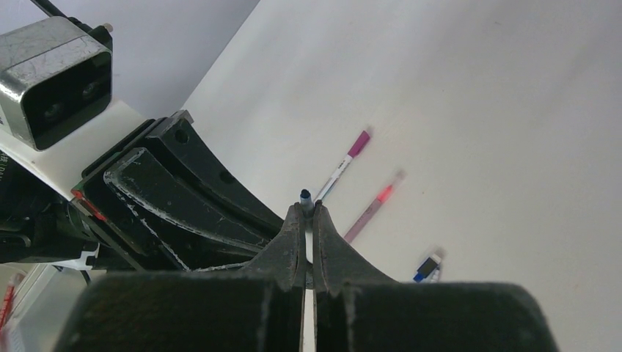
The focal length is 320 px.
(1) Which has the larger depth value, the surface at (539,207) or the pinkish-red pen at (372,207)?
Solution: the pinkish-red pen at (372,207)
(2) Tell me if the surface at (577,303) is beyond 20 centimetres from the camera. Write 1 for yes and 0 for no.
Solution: 1
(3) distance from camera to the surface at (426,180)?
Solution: approx. 40.5 centimetres
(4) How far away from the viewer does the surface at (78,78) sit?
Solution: approx. 12.9 centimetres
